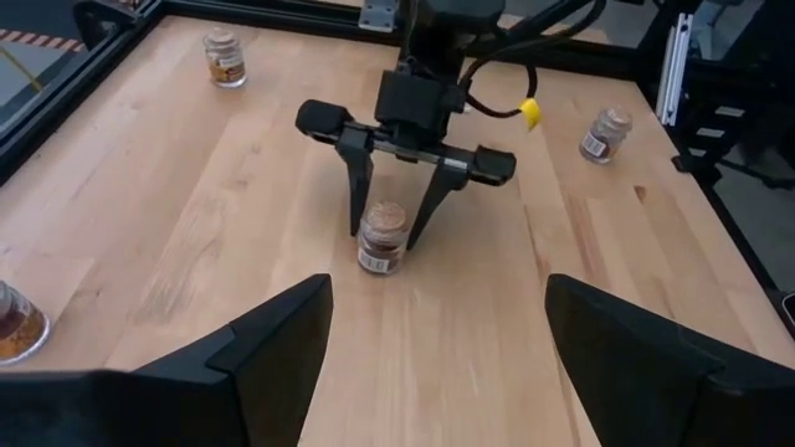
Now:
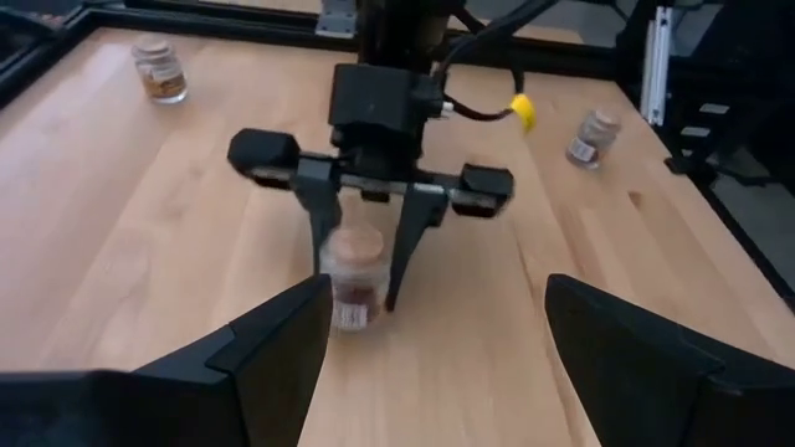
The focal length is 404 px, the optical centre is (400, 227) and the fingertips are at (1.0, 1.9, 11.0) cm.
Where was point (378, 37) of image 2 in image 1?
[420, 46]
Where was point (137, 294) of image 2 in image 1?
[214, 247]
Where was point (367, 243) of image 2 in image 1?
[393, 218]
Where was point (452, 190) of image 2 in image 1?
[470, 167]
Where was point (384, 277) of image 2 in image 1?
[404, 239]
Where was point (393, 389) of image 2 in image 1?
[416, 325]
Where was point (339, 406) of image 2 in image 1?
[375, 331]
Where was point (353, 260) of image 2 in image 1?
[382, 229]
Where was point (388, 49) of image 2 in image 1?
[424, 57]
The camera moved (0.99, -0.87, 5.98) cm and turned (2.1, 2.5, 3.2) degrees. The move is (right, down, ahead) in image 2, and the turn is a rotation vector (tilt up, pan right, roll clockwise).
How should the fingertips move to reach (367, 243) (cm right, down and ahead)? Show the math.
Same point in image 1: (393, 218)
Lens distortion: small
With the camera's turn undone = (393, 218) rotated by (-2.1, -2.5, -3.2) degrees = (375, 234)
Parallax in y = 234 - 243 = -9 px, too small to triangulate
Depth by eye ≈ 22.2 cm
Right of the camera = (x - centre x) · depth / focal length = (367 - 400) · 22.2 / 404 = -1.8 cm
Down from the camera = (y - centre y) · depth / focal length = (243 - 227) · 22.2 / 404 = 0.9 cm
From the fingertips = (right, down, depth) - fingertips = (-1.8, 0.9, 22.2) - (1.0, 1.9, 11.0) = (-2.8, -1.0, 11.2) cm
Would closing now pinch that exact spot? no
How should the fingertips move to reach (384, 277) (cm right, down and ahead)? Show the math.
Same point in image 1: (404, 239)
Lens distortion: small
With the camera's turn undone = (404, 239) rotated by (-2.1, -2.5, -3.2) degrees = (387, 254)
Parallax in y = 254 - 277 = -23 px
Pixels from centre = 254 - 227 = 27 px
Depth = (focal length · move down - pixels from centre · move ahead) / parallax = (404 · (-0.87) - 27 · 5.98) / (-23) = (-351.48 - 161.46) / (-23) = -512.94 / (-23) = 22.3 cm
Right of the camera = (x - centre x) · depth / focal length = (384 - 400) · 22.3 / 404 = -0.9 cm
Down from the camera = (y - centre y) · depth / focal length = (277 - 227) · 22.3 / 404 = 2.8 cm
From the fingertips = (right, down, depth) - fingertips = (-0.9, 2.8, 22.3) - (1.0, 1.9, 11.0) = (-1.9, 0.9, 11.3) cm
Would closing now pinch that exact spot? no
